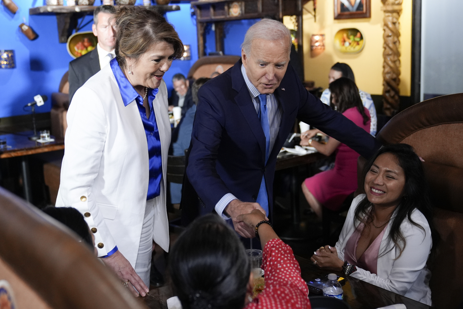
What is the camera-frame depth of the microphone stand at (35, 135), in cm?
451.2
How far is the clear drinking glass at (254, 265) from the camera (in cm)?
141.4
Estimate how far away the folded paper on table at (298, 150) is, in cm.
371.9
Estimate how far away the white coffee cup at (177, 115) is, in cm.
530.1
